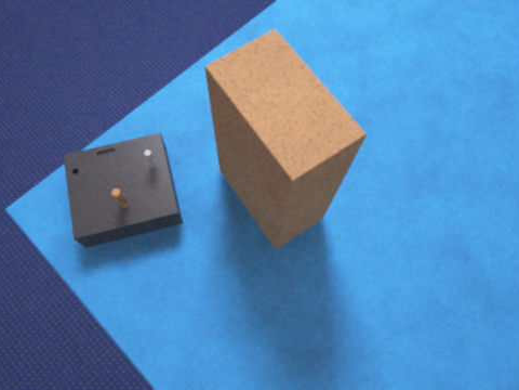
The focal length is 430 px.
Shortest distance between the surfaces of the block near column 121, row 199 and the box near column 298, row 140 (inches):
2.5
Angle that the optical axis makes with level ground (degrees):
69
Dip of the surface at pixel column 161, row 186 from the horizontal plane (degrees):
0
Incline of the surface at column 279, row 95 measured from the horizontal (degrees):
0
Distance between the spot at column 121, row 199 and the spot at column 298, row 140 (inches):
9.5
